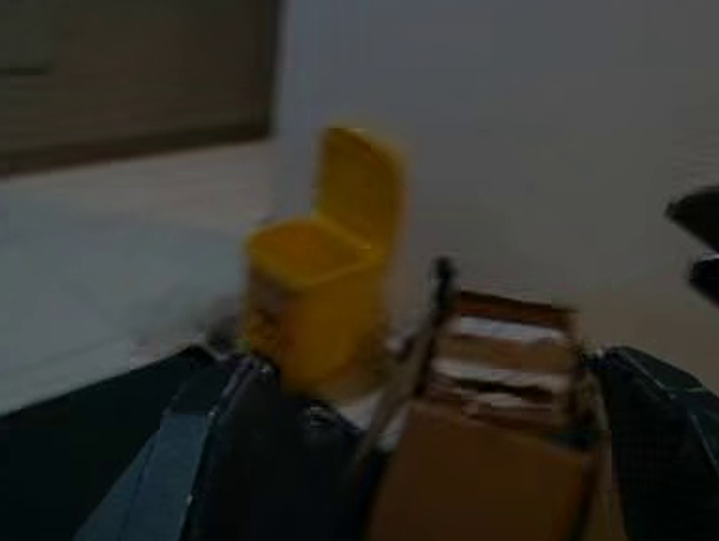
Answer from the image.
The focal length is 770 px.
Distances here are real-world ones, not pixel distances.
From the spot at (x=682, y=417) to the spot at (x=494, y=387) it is 900 mm.
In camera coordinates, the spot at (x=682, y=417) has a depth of 85 mm.
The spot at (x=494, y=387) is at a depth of 965 mm.
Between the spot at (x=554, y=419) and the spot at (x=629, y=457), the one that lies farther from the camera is the spot at (x=554, y=419).
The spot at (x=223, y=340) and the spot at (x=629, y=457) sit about 1347 mm from each other.
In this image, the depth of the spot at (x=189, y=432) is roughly 83 mm.
